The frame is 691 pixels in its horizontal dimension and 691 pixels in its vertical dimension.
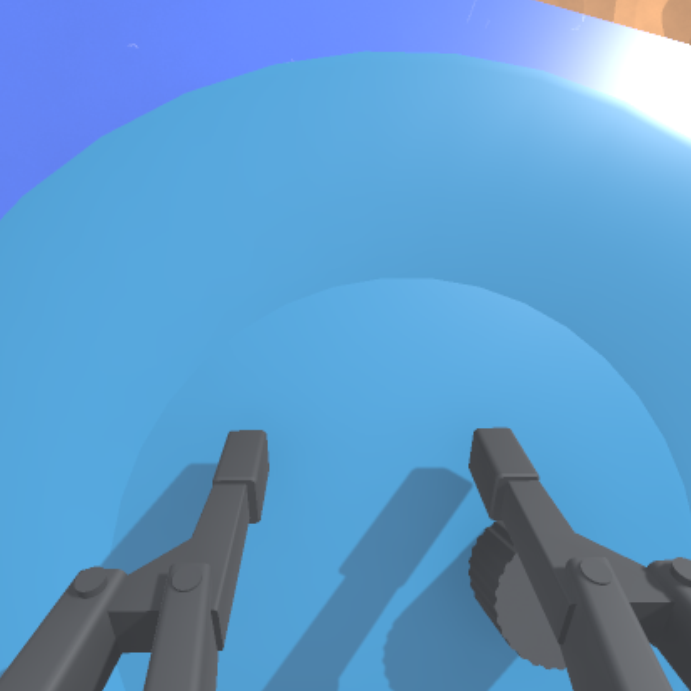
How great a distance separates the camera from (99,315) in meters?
0.112

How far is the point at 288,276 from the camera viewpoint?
121mm

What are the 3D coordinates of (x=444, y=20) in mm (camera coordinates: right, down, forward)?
(29, -96, 135)

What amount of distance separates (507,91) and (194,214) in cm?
8.6

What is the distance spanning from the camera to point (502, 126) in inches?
4.72

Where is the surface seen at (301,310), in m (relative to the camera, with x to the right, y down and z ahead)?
(-0.012, -0.009, 0.123)

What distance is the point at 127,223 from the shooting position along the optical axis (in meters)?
0.112

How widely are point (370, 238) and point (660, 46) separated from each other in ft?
0.358

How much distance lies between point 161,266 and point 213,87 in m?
0.046

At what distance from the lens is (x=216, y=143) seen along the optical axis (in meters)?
0.114

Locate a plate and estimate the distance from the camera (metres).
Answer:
(368, 373), 0.123 metres

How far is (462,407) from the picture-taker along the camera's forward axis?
0.124 metres

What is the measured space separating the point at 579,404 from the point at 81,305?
131 millimetres

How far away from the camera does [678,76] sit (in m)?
0.139

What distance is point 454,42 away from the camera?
0.135 meters
